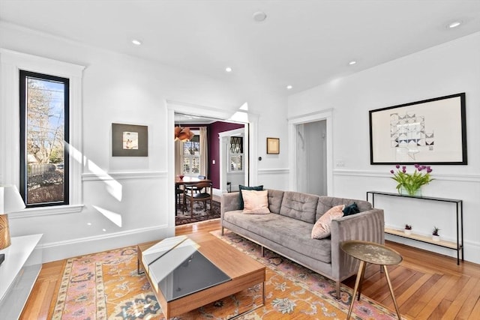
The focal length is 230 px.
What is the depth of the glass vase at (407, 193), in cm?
322.7
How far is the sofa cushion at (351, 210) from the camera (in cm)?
244.3
